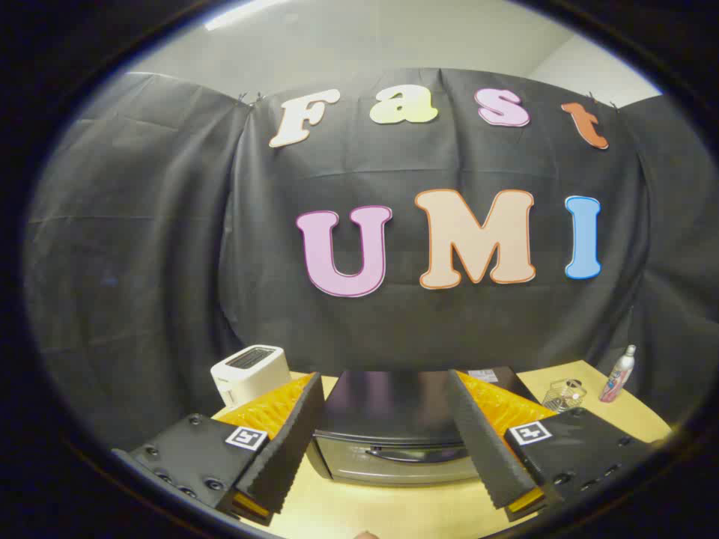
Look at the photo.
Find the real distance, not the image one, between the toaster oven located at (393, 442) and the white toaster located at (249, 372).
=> I get 38.5cm.
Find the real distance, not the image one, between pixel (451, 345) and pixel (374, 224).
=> I get 48.1cm.
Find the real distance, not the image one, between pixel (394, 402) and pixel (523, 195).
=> I get 72.1cm.
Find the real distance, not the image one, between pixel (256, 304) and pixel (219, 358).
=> I get 33.4cm.
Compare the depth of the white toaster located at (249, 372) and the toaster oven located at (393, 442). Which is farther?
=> It's the white toaster.
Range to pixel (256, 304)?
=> 81.9cm.
